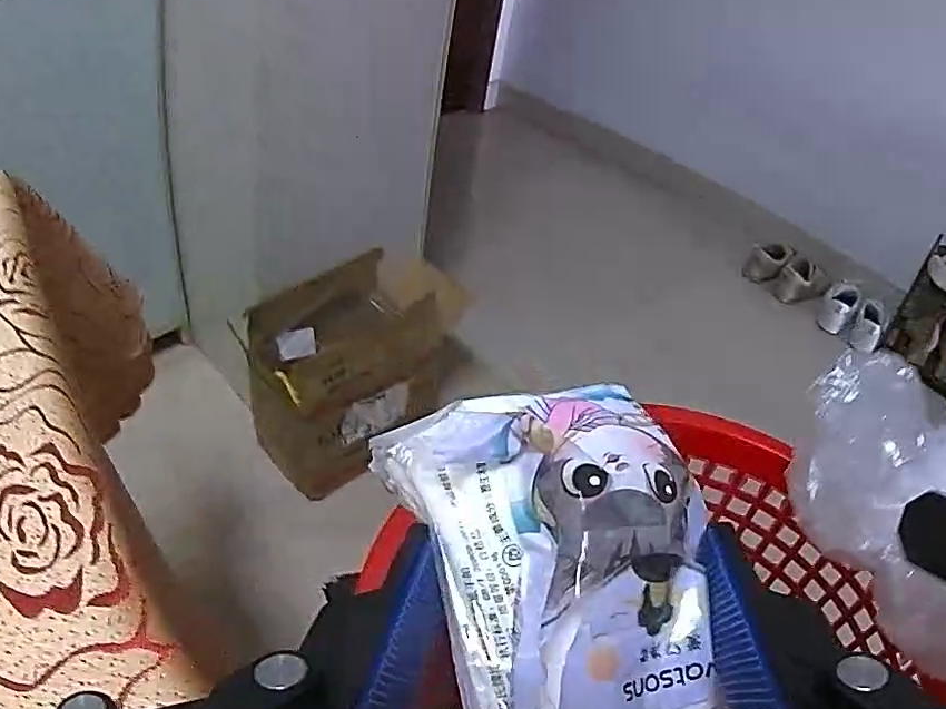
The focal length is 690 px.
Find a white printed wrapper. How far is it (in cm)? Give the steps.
Location: (562, 512)
Edge pixels: (448, 621), (702, 533)
Size in the image = √((702 − 448)² + (621 − 533)²) = 269 px
Actual size ≈ 4.5 cm
Depth = focal length × actual size ÷ size in the image = 690 × 4.5 ÷ 269 = 11.5 cm
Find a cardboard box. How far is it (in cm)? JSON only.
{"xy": [376, 316], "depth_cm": 97.5}
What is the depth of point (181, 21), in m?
0.732
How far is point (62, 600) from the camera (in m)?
0.150
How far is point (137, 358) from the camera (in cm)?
49.1
